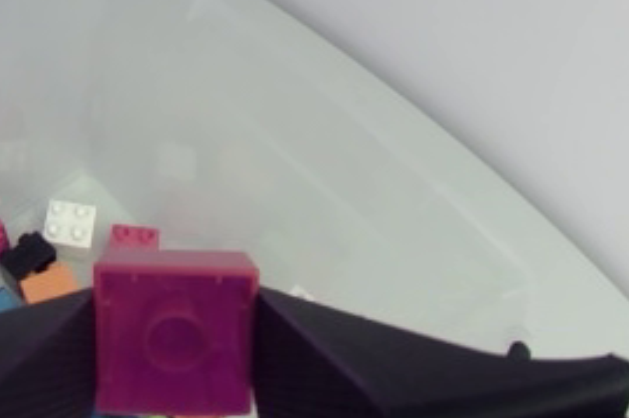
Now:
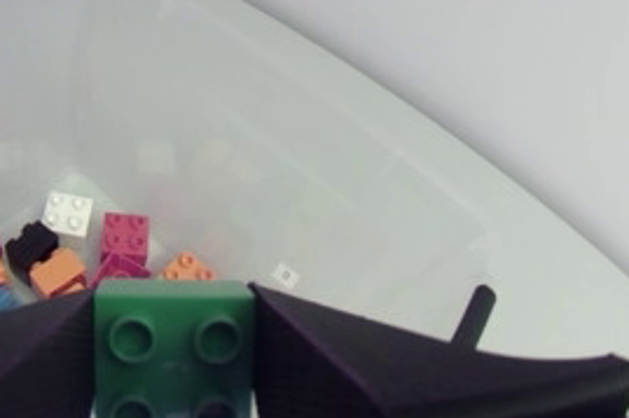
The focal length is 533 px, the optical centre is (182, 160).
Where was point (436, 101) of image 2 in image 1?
[462, 120]
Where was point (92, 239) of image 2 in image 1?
[96, 252]
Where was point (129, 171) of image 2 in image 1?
[143, 179]
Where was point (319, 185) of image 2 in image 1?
[348, 214]
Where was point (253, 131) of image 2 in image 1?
[281, 150]
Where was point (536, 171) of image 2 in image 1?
[559, 200]
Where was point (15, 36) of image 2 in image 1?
[28, 29]
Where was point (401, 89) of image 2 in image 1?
[427, 106]
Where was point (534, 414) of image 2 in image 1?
on the gripper
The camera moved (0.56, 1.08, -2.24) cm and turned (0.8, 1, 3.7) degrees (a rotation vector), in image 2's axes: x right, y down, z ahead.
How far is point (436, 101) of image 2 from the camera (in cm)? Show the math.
Match in image 1: (462, 120)
Lens distortion: too large to triangulate
Estimated depth ~ 52.3 cm
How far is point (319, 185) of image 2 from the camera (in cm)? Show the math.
Match in image 1: (348, 214)
Lens distortion: too large to triangulate
Estimated depth ~ 26.5 cm
